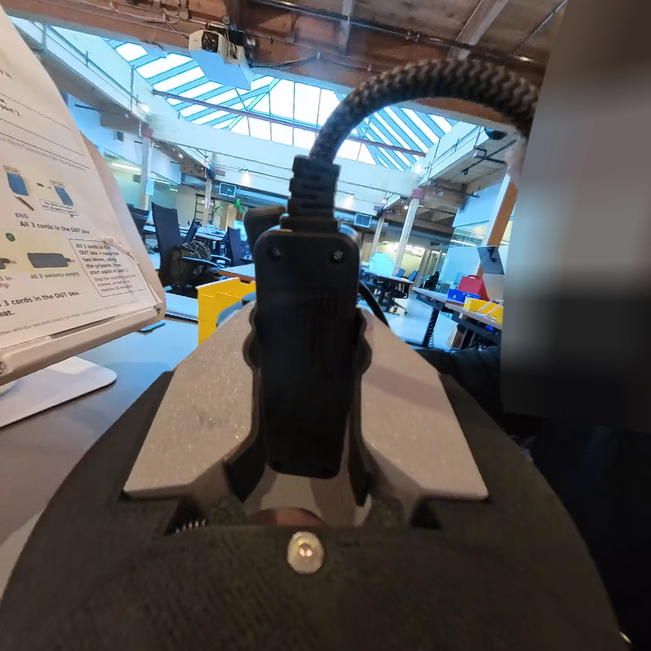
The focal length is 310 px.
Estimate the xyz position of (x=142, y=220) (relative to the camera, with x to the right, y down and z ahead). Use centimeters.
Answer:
(-214.9, -121.1, 354.6)

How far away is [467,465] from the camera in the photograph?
0.068 metres

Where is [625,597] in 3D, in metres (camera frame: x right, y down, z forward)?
(0.224, 0.206, 0.240)

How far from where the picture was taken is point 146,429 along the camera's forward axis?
7.2 cm

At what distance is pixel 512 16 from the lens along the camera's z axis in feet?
10.505

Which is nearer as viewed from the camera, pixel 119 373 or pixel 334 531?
pixel 334 531

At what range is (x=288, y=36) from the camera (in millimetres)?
3592

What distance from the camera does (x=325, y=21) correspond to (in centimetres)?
354.2

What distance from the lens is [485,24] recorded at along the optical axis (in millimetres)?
2995

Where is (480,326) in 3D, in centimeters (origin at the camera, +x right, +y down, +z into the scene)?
(126.6, 2.3, 265.6)

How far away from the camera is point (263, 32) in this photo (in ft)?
11.852

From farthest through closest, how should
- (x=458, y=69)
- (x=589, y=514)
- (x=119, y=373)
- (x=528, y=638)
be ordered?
1. (x=119, y=373)
2. (x=589, y=514)
3. (x=458, y=69)
4. (x=528, y=638)

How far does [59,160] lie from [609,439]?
596mm

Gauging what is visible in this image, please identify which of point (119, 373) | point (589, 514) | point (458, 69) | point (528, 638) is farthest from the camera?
point (119, 373)

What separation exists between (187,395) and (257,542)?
0.045m

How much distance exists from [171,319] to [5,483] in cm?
45.7

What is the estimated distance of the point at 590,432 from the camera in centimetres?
31.9

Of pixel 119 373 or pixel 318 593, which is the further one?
pixel 119 373

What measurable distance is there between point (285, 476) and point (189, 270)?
2.072m

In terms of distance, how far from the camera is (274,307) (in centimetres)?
11.3

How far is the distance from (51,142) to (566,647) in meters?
0.458

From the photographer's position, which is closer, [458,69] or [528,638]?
[528,638]
